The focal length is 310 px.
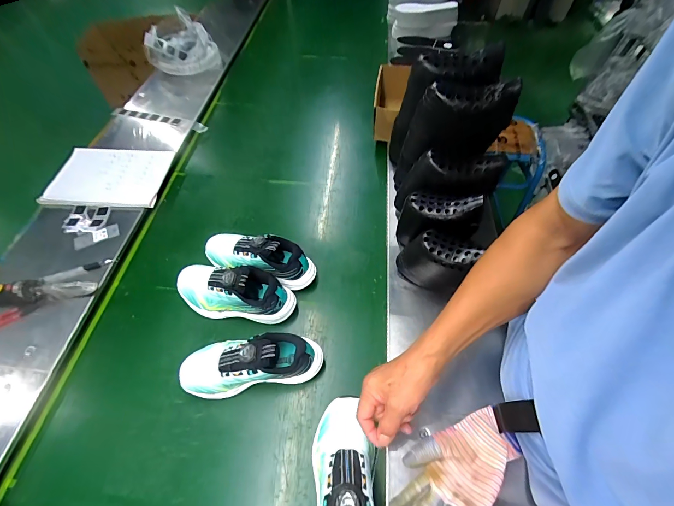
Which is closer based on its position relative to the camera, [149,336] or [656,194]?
[656,194]

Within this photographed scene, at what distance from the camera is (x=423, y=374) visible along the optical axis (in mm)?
386

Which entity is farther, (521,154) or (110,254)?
(521,154)

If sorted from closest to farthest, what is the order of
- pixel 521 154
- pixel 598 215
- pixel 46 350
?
pixel 598 215, pixel 46 350, pixel 521 154

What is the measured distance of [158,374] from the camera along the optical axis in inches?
21.90

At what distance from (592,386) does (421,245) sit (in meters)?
0.33

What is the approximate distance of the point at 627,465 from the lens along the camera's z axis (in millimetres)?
215

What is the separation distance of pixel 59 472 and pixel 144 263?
1.201 ft

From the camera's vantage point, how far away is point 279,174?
2.717ft

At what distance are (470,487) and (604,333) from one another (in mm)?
329

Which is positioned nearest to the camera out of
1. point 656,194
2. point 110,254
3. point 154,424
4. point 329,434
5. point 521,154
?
point 656,194

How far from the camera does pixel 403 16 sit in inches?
44.70

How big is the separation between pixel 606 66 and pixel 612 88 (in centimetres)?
12.3

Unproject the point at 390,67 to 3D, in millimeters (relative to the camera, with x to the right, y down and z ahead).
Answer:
(151, -524, 878)

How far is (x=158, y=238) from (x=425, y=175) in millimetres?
587

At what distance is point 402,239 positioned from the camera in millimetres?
651

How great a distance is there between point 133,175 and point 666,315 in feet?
3.15

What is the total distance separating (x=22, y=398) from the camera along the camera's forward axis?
1.751 ft

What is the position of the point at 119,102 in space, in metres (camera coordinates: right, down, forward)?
(-1.225, -0.847, 1.747)

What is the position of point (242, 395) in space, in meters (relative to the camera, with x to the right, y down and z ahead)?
(-0.160, 0.242, 0.528)

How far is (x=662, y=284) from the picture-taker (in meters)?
0.18

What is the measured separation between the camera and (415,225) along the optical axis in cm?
58.0
